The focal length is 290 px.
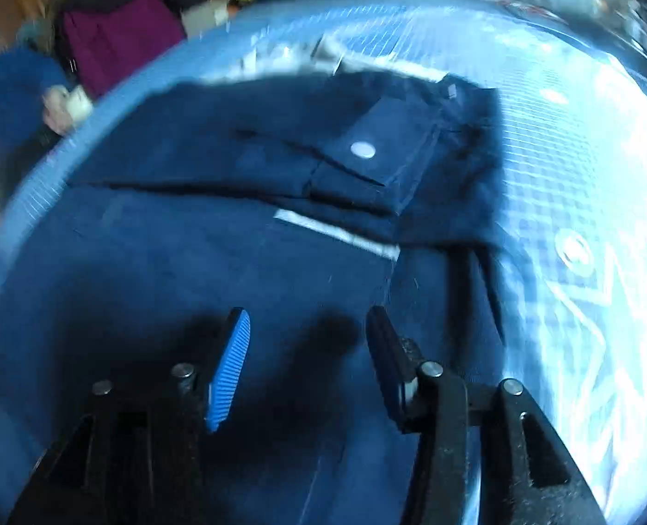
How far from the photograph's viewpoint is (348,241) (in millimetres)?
150

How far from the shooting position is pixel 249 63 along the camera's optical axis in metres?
0.300

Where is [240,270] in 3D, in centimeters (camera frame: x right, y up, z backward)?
(-4.5, -0.5, -15.0)

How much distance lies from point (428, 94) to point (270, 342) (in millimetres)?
223

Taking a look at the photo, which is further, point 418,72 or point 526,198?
point 418,72

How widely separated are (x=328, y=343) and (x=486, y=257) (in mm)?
89

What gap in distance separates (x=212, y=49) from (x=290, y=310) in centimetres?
62.5

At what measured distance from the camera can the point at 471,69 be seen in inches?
9.39

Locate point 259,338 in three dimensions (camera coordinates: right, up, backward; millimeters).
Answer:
(-30, -37, -132)

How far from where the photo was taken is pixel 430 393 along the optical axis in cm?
7.1

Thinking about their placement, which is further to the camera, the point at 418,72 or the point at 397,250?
the point at 418,72

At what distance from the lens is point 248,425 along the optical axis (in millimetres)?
112

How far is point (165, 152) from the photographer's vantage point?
0.206 metres

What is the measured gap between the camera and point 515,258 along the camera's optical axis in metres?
0.124

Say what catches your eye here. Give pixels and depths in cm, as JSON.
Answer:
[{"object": "garment", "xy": [264, 147], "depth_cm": 17.9}]

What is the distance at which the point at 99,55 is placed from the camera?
1.760 ft

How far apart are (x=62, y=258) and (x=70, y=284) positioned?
4.5cm
